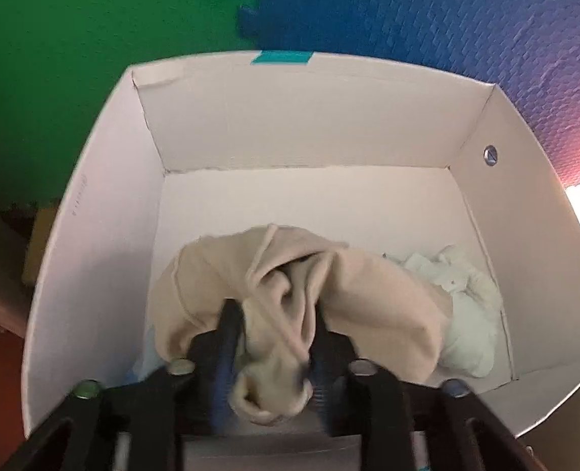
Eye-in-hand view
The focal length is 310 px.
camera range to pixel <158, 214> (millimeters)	242
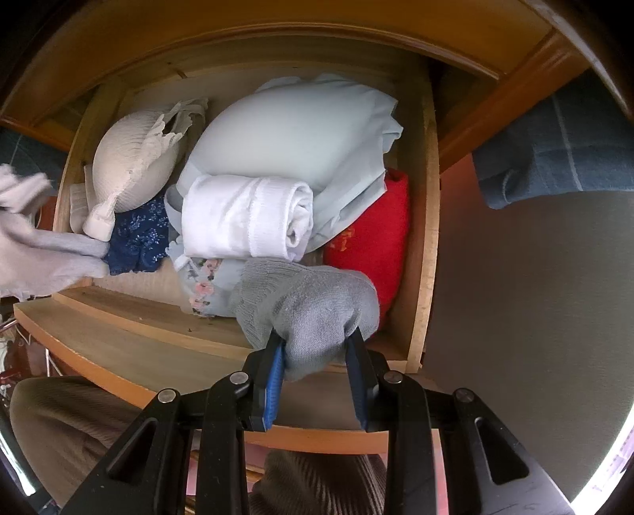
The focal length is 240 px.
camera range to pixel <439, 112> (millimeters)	142
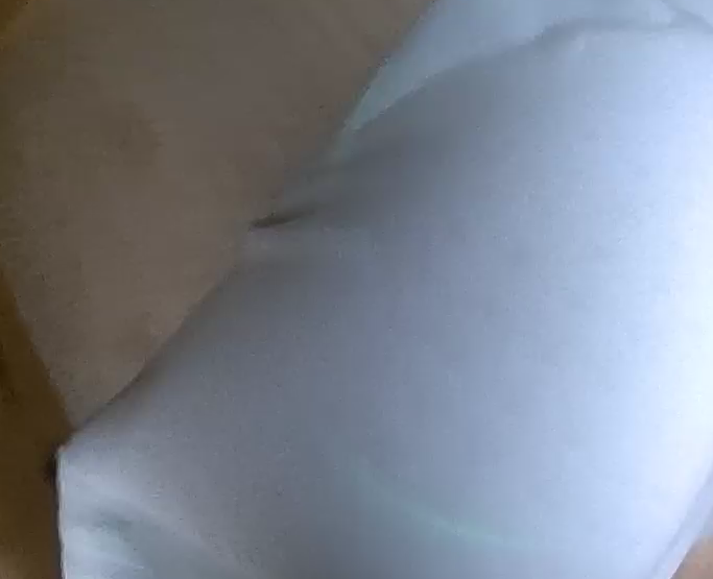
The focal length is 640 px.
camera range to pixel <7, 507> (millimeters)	156
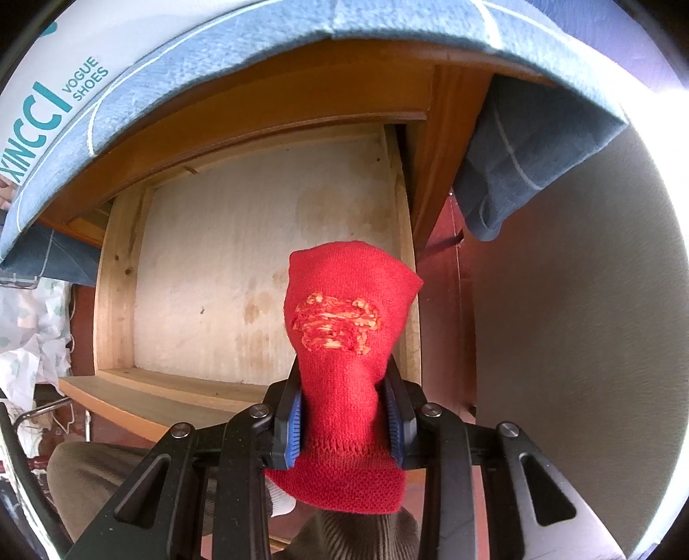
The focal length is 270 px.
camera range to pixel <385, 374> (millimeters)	95
